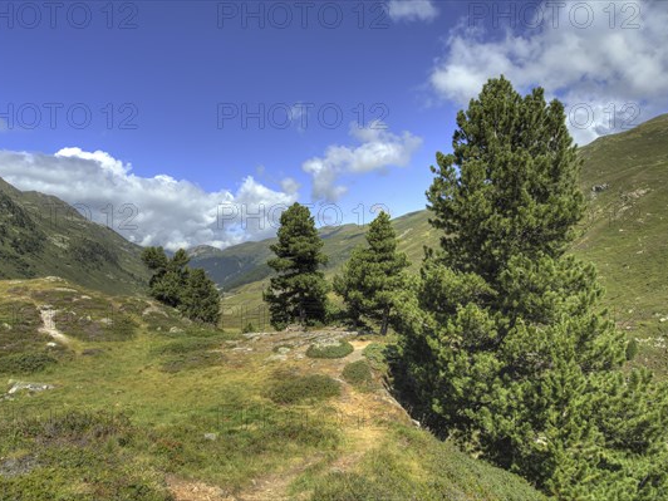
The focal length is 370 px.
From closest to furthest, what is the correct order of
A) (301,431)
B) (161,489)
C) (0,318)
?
(161,489) → (301,431) → (0,318)

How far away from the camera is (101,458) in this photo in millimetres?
12665

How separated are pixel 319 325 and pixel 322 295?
13.0 feet

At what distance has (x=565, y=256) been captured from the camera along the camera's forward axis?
17.4 metres

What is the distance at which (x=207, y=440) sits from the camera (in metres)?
16.0

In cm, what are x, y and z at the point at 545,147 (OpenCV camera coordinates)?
(1051, -511, 1837)

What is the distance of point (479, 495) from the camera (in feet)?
43.7

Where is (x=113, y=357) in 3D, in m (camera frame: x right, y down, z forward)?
(-20.85, 10.11, 35.73)

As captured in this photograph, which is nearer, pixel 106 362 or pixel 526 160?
pixel 526 160

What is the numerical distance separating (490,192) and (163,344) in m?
35.3

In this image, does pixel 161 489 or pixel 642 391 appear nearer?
pixel 161 489

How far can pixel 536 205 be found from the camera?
17016 mm

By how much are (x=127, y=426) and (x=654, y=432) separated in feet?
70.7

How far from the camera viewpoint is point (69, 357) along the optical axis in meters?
33.6

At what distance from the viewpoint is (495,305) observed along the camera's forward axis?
18350 mm

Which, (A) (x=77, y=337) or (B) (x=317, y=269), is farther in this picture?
(B) (x=317, y=269)

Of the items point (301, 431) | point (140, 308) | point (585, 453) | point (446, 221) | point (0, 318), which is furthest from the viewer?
point (140, 308)

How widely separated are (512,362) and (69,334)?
42732mm

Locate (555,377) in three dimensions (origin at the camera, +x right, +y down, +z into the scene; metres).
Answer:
(8.76, 5.02, 14.62)

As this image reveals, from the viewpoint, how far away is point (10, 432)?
13.8 m

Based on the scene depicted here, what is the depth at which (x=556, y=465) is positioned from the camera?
1418 centimetres

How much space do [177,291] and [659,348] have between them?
233 feet

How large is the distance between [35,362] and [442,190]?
34.1 metres
